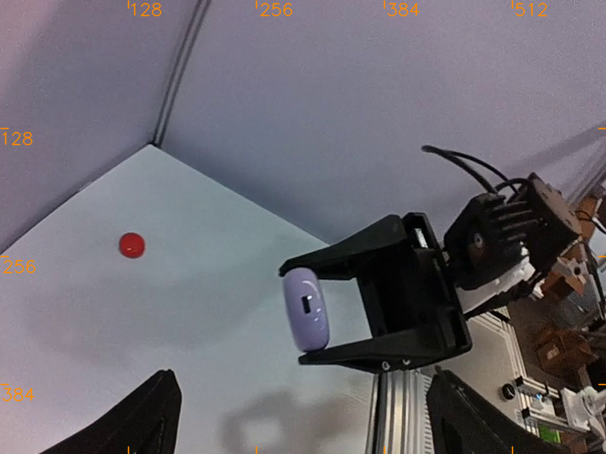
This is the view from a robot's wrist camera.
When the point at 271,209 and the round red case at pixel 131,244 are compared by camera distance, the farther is the point at 271,209.
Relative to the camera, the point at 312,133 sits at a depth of 760 millimeters.
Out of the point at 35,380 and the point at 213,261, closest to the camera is the point at 35,380.
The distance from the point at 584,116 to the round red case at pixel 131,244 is 1027 millimeters.
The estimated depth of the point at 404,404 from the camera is 584 millimeters.
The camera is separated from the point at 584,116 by 574 millimeters.
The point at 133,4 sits 428 millimeters from the camera.
